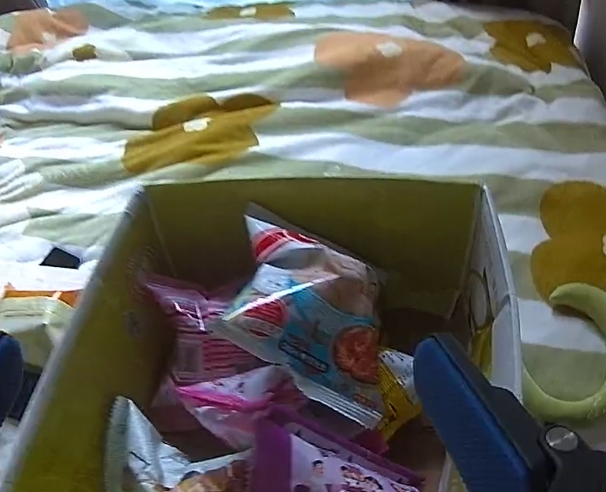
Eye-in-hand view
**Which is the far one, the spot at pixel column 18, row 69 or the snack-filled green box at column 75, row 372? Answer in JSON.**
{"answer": "spot at pixel column 18, row 69"}

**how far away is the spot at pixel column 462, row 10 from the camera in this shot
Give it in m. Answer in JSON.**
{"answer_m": 1.033}

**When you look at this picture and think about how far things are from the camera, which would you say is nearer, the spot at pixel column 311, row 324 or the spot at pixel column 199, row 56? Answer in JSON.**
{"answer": "spot at pixel column 311, row 324"}

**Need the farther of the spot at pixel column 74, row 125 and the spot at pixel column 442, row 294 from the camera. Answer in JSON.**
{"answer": "spot at pixel column 74, row 125"}

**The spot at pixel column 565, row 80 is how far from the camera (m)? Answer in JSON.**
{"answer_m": 0.819}

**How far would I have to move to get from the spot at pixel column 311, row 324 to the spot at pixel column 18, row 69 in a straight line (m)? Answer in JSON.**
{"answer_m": 1.153}

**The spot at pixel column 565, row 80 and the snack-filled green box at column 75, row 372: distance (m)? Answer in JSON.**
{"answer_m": 0.971}

